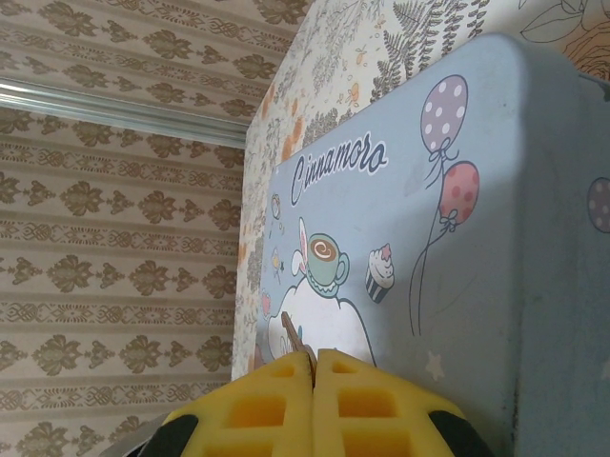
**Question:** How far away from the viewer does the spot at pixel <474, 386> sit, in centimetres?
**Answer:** 6.7 centimetres.

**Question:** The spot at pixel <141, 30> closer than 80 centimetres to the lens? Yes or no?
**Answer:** yes

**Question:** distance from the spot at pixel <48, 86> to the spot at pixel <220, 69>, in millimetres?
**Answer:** About 338 millimetres.

